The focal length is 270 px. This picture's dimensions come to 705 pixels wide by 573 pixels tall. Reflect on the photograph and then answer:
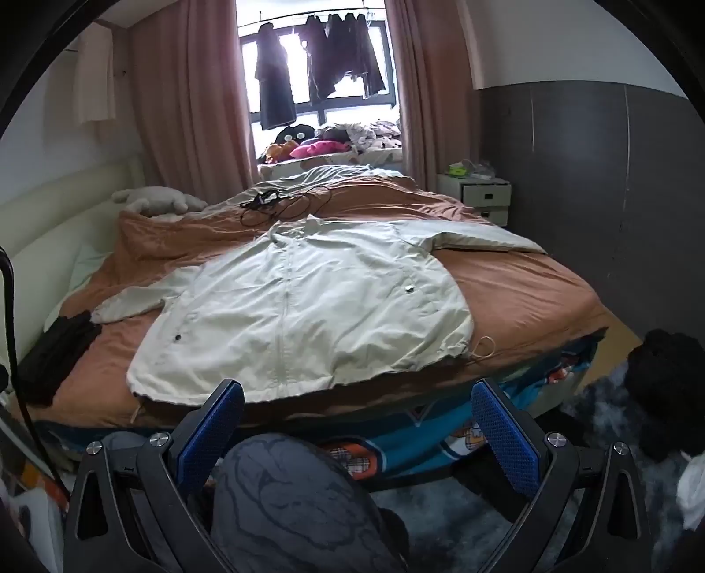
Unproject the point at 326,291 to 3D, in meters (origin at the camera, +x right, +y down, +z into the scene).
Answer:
(-0.055, -0.025, 0.524)

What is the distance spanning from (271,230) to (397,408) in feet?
2.387

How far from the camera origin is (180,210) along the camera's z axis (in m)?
1.189

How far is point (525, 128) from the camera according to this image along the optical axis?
1.212m

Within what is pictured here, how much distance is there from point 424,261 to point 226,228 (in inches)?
33.47

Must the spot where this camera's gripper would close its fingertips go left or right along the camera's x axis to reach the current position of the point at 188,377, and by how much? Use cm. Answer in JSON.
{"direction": "left", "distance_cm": 25.3}

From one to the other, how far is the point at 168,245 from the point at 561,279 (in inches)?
53.61

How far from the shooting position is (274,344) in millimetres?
386

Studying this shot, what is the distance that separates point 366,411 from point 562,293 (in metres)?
0.454

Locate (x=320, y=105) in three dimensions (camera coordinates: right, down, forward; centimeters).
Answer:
(-35.3, -199.3, 217.5)

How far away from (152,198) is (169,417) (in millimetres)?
1289

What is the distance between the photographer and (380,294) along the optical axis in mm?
494

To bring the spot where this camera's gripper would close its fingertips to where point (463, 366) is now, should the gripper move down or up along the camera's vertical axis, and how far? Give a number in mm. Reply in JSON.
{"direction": "down", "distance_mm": 54}

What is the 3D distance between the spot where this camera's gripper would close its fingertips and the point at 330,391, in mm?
232

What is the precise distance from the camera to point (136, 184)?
136.2cm

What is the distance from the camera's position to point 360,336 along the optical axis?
386 millimetres

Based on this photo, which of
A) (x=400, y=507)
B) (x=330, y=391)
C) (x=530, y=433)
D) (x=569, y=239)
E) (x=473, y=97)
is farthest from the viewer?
(x=473, y=97)

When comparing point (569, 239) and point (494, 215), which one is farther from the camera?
point (494, 215)

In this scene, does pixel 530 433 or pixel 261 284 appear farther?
pixel 261 284

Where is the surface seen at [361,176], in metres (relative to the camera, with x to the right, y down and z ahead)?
(0.028, -0.620, 1.218)

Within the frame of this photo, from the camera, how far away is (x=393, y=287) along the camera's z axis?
1.631 ft

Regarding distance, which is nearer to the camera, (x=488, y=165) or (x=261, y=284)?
(x=261, y=284)

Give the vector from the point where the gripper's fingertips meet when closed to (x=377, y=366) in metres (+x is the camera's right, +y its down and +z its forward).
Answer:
(0.028, 0.044, 0.219)

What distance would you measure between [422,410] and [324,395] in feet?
0.681

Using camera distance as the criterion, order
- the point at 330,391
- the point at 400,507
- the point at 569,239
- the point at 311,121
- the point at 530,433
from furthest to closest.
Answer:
the point at 311,121 > the point at 569,239 > the point at 400,507 > the point at 330,391 > the point at 530,433

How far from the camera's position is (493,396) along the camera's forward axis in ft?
0.293

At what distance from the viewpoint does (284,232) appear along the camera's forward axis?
89.4 cm
